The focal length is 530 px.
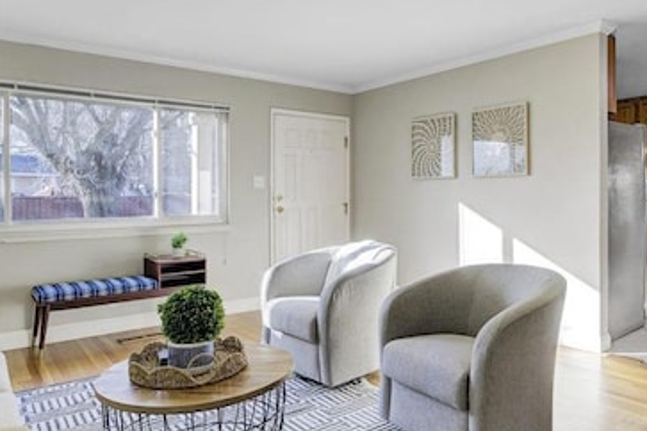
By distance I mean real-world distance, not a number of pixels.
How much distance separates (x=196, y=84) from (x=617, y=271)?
4.02 m

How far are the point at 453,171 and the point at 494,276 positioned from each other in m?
2.47

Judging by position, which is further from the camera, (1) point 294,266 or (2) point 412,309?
(1) point 294,266

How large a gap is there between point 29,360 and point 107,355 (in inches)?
19.5

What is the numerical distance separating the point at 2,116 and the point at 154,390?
10.8ft

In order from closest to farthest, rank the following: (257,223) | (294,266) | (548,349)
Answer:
(548,349) < (294,266) < (257,223)

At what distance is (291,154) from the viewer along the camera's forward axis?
566cm

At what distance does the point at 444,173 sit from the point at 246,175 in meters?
1.94

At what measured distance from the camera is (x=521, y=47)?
13.5 feet

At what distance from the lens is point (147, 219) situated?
4.96 m

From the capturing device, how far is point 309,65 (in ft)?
16.7

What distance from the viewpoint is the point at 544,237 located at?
4050mm

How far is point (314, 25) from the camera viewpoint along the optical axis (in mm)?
3902

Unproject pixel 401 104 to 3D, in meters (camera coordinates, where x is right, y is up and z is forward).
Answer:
(0.83, 1.16, 5.44)

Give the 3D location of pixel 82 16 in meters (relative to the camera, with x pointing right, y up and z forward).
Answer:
(-1.61, 1.36, 3.88)

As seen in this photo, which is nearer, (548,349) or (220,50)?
(548,349)

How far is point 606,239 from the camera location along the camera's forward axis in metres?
3.71

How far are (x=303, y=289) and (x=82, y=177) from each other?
2.25 metres

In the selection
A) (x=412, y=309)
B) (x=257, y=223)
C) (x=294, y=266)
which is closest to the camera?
(x=412, y=309)

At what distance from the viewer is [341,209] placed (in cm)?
607

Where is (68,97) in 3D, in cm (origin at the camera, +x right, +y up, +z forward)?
(-200, 96, 459)

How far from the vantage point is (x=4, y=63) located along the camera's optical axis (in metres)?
4.36

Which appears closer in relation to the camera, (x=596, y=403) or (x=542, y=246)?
(x=596, y=403)
